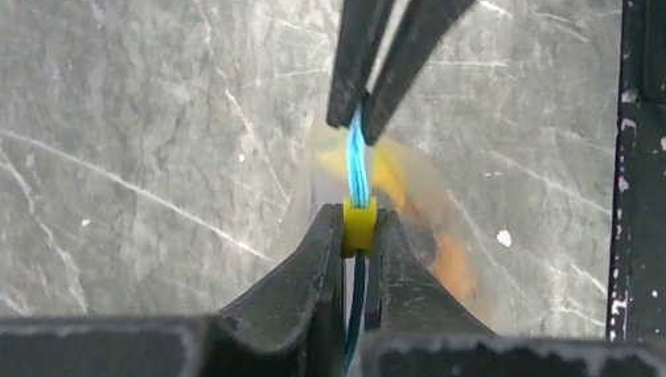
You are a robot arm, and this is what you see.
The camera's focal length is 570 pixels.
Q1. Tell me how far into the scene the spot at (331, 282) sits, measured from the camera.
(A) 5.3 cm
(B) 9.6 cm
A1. B

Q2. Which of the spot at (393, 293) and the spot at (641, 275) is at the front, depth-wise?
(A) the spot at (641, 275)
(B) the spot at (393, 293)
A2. B

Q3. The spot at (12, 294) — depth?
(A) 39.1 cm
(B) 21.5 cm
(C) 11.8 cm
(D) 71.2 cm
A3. A

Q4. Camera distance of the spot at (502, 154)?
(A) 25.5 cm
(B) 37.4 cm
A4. B

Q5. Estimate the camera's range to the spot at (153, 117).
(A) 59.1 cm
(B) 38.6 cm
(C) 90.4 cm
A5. B

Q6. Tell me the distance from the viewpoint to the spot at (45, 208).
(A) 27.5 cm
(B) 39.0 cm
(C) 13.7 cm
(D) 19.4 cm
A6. B

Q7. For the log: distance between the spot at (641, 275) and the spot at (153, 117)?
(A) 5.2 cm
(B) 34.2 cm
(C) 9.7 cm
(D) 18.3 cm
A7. B

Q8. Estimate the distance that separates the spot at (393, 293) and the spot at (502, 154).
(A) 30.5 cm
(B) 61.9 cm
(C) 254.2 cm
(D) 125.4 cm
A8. A

